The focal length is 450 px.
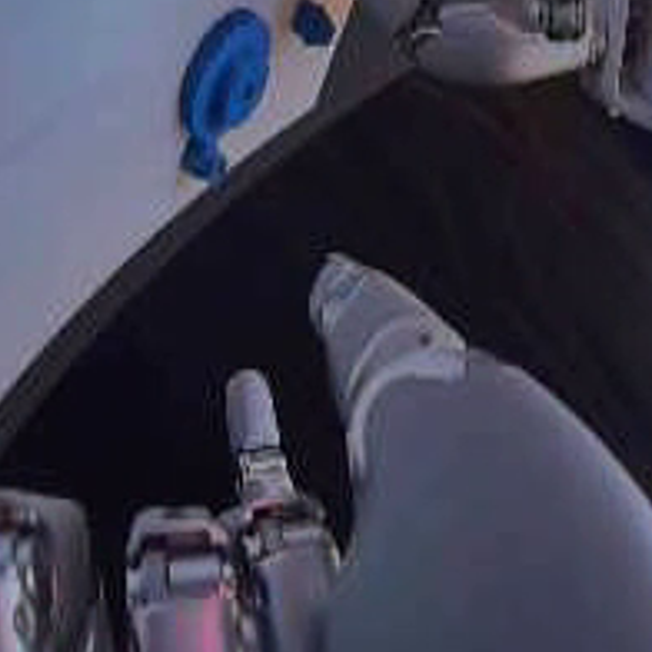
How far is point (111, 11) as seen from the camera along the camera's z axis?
0.144 m

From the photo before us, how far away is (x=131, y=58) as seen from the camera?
170mm

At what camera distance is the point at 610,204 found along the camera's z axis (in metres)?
1.455

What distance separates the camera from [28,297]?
187mm

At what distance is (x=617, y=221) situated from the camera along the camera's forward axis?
56.11 inches

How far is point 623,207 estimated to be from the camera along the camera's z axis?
4.951ft

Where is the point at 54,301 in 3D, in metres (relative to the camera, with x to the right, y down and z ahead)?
(-0.136, -0.016, 0.209)

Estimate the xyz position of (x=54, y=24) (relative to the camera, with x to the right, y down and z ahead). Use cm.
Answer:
(-8.5, -8.0, 12.2)

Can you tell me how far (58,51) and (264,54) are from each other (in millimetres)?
122

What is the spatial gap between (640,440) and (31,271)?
48.77 inches

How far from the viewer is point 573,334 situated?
1018mm

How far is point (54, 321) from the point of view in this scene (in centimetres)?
21.8

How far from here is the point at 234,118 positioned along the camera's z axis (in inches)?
9.36

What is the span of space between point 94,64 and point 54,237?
0.066m

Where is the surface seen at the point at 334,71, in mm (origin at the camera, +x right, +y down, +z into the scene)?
(4, -181, 386)

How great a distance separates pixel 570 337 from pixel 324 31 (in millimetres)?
967

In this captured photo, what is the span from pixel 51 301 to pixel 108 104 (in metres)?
0.084
